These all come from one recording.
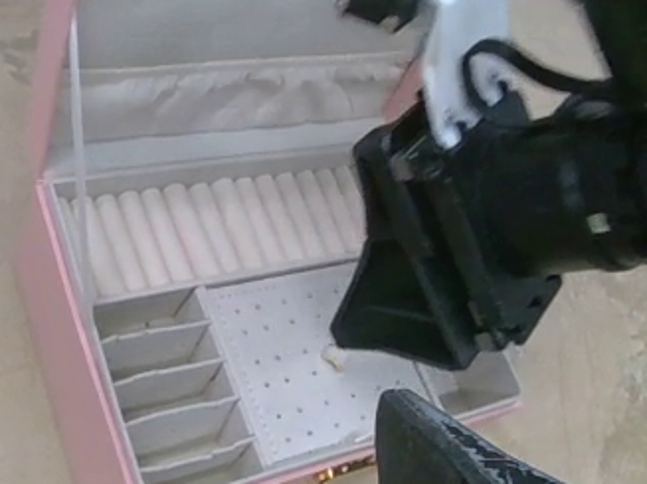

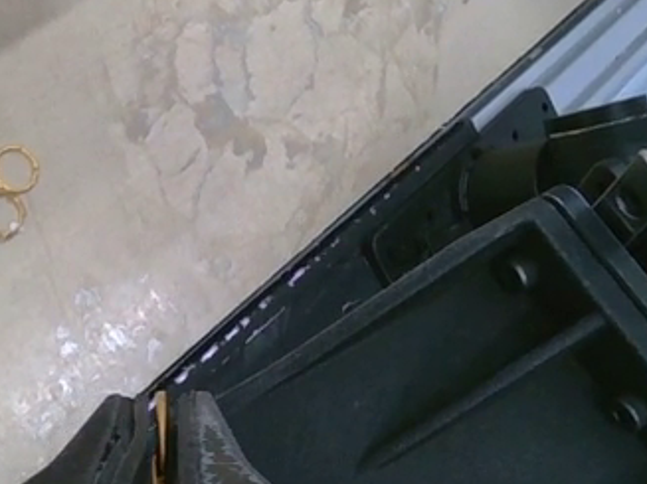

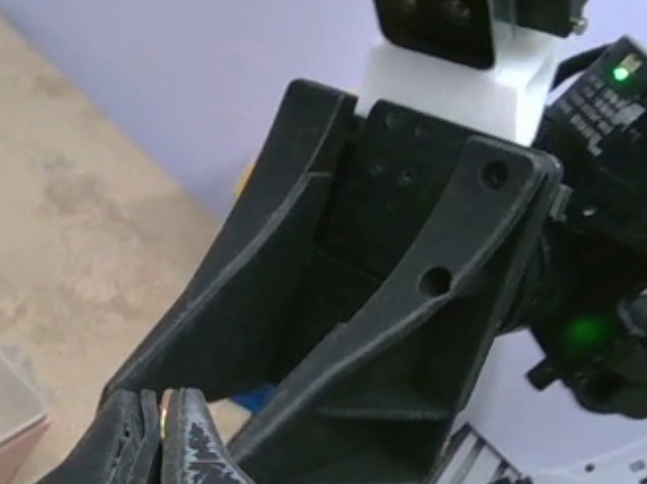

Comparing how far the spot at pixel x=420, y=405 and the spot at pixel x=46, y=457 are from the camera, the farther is the spot at pixel x=46, y=457.
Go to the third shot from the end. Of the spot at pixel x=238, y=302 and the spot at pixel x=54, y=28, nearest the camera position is the spot at pixel x=54, y=28.
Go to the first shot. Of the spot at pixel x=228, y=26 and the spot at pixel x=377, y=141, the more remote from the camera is the spot at pixel x=228, y=26.
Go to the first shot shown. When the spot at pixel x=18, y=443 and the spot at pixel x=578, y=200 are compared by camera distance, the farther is the spot at pixel x=18, y=443.
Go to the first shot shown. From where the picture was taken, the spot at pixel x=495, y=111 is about 13.2 in away.
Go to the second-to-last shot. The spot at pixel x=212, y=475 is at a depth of 3.9 in.
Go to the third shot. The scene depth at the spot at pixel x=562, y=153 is 12.2 in.
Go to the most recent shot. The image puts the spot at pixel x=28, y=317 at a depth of 24.3 in.
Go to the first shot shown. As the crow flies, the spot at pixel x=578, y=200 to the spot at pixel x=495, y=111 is 2.2 in.
